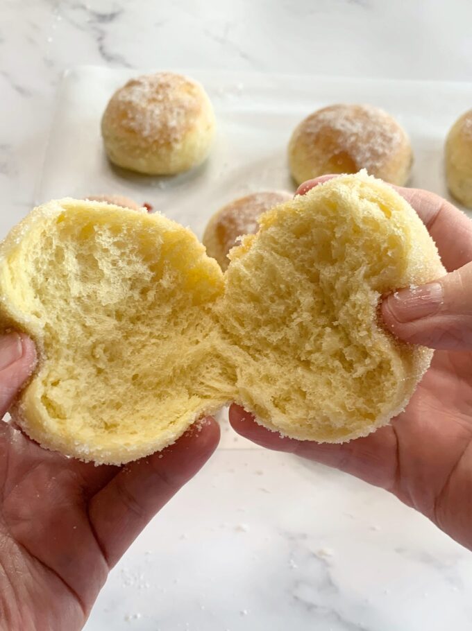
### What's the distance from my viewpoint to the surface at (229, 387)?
Approximately 0.350 m.

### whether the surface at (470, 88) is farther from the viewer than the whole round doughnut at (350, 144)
yep

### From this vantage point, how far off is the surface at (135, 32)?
Close to 0.674 m.

